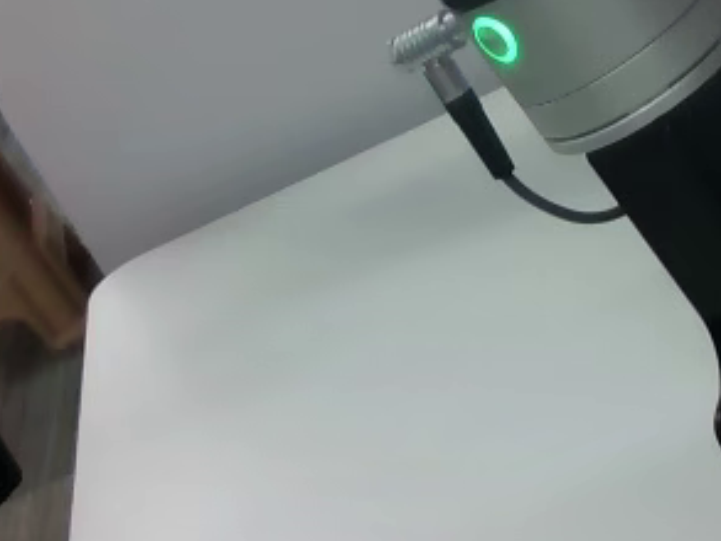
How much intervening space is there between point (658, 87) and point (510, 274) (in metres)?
0.27

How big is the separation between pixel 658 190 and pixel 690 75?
0.095 ft

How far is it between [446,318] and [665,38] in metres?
0.28

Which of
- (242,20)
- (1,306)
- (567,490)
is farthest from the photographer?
(1,306)

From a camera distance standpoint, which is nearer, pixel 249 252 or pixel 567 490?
pixel 567 490

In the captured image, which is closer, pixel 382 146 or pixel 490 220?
pixel 490 220

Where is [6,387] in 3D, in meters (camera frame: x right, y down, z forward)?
(-0.529, 0.175, 2.342)

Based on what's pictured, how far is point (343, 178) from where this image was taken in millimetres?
733

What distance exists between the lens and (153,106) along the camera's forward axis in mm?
755

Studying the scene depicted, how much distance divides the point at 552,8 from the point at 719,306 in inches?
3.40

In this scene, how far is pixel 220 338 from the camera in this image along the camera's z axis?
65.1 centimetres

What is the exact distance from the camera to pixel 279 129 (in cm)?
76.4

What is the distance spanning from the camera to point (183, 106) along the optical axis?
756 millimetres

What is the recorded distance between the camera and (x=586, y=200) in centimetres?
61.2

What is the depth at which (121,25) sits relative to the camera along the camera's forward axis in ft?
2.40

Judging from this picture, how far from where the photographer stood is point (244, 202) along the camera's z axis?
781mm

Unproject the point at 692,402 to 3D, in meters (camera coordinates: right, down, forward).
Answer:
(0.107, 0.043, 0.476)

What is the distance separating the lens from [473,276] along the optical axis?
601 millimetres

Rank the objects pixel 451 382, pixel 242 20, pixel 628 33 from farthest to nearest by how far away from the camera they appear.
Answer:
pixel 242 20 > pixel 451 382 > pixel 628 33

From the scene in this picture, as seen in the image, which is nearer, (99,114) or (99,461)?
(99,461)

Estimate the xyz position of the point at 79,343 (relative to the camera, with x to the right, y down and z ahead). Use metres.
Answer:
(-0.423, 0.110, 2.345)

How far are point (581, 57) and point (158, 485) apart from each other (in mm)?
311

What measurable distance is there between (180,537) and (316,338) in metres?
0.11
